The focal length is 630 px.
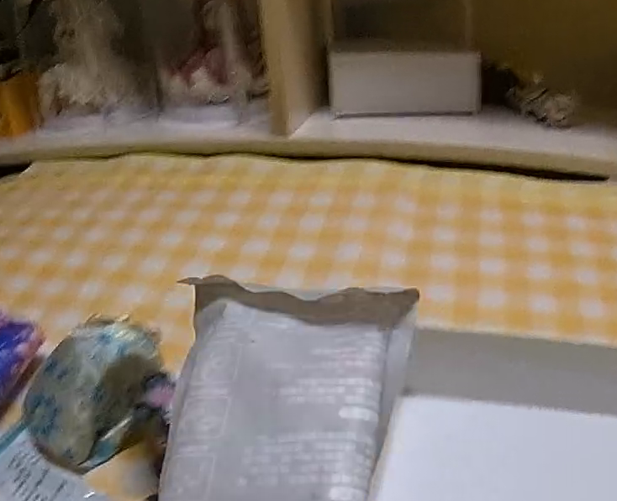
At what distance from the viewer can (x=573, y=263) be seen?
479mm

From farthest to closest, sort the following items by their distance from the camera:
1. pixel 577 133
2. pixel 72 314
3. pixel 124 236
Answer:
pixel 577 133
pixel 124 236
pixel 72 314

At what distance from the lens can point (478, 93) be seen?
0.71 meters

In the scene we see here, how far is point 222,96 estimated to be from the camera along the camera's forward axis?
74.0cm

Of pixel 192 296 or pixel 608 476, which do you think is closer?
pixel 608 476

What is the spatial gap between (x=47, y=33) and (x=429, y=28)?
1.674ft

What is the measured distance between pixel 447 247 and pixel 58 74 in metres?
0.58

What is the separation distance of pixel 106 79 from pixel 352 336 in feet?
2.42

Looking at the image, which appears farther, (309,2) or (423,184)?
(309,2)

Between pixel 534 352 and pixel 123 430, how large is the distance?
9.86 inches

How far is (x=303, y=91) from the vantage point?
0.71 meters

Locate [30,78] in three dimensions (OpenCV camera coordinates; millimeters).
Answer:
(-388, -262, 814)

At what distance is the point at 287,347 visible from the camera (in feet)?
0.49

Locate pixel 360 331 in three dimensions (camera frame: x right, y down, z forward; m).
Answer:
(0.013, 0.020, 0.153)

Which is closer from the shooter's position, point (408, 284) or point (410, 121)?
point (408, 284)

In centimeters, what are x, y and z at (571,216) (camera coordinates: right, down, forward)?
(24.0, -3.9, 53.9)

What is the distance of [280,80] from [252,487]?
573mm

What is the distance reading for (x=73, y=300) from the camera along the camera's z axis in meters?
0.48

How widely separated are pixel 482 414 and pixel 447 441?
31 mm

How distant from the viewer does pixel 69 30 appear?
75.9 cm

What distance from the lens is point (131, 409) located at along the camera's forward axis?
356 millimetres

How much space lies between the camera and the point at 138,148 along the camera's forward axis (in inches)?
28.80

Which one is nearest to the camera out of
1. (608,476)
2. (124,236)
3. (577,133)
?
(608,476)
